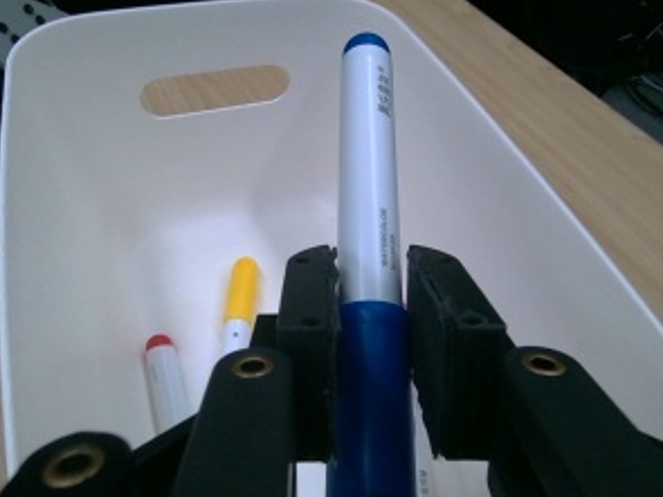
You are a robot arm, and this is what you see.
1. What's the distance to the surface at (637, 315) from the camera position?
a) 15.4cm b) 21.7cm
a
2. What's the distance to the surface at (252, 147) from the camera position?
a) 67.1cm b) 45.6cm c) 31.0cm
c
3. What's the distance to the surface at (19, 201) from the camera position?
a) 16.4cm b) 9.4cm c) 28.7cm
a
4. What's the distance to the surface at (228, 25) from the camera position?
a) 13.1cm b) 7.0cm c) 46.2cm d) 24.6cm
d
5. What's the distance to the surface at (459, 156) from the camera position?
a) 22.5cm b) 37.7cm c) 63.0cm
a
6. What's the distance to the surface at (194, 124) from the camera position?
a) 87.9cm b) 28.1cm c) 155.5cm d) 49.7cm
b
